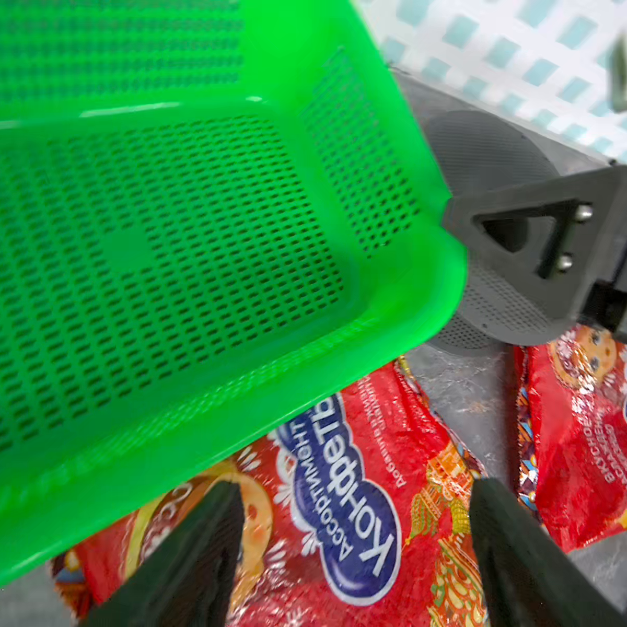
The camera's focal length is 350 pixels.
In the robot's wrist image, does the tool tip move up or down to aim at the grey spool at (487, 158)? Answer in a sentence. I'd say up.
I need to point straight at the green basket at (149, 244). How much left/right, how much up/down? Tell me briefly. 139 mm left and 14 mm up, then it's aligned.
